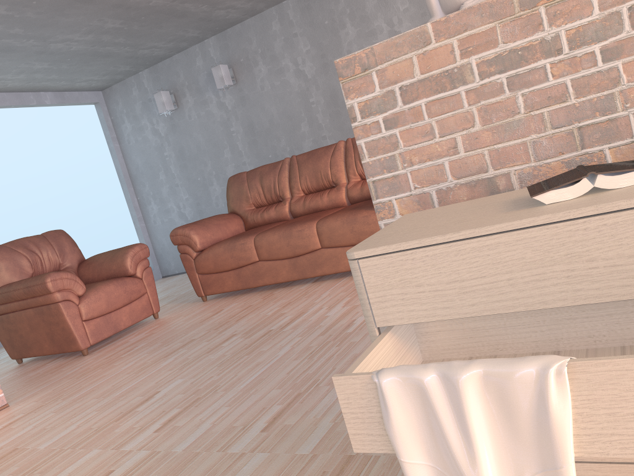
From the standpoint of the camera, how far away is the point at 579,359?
0.73m

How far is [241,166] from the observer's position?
20.2 ft

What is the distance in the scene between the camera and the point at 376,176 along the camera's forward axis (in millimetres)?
1513

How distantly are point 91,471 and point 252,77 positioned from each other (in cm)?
465

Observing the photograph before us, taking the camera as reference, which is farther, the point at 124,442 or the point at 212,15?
the point at 212,15

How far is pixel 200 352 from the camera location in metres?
3.04

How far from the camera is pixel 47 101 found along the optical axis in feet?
20.3

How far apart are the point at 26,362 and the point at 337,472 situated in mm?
3536

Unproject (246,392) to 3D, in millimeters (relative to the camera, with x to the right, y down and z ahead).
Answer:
(-287, 631, 2241)

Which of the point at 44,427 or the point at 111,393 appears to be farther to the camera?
the point at 111,393

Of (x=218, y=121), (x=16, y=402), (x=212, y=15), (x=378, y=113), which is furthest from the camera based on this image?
(x=218, y=121)

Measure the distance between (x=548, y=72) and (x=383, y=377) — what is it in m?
0.83

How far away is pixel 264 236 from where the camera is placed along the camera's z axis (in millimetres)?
4106

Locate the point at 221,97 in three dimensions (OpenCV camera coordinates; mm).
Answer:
(-1057, -1549, 6065)

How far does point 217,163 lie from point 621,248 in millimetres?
5742

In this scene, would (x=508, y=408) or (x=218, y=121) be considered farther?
(x=218, y=121)

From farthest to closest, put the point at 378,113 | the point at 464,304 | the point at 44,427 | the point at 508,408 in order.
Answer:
1. the point at 44,427
2. the point at 378,113
3. the point at 464,304
4. the point at 508,408

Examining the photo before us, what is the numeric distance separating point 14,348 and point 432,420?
13.5ft

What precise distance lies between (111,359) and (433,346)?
9.25 feet

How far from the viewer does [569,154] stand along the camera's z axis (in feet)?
4.19

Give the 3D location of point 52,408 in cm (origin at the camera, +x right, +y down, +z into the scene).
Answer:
(-134, 87, 279)

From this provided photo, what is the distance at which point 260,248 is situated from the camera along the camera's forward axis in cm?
412

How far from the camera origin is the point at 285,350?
2646mm
